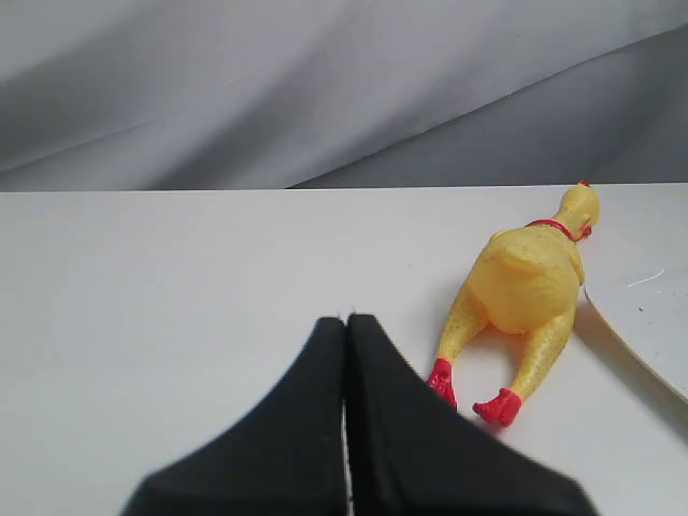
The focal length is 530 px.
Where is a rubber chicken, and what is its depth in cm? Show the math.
Pixel: (524, 288)
Edges: (471, 268), (573, 323)
Size in pixels = sqrt((573 - 471)^2 + (323 - 268)^2) = 116 px
Real size: about 7.9 cm
Depth = focal length * real size / size in pixels = 530 * 7.9 / 116 = 36.1 cm
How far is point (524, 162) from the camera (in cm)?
89.8
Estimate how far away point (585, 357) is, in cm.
39.5
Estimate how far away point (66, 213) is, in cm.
58.1
